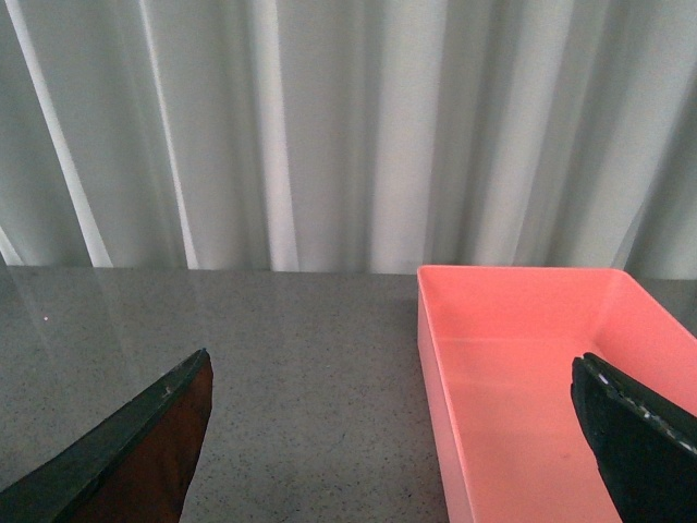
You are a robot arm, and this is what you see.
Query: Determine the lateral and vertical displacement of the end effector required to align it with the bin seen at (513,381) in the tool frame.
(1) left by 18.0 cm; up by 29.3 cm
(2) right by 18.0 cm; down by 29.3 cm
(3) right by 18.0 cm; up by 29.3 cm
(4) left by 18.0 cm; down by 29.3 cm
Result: 2
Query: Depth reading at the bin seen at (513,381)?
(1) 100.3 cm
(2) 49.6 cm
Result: 2
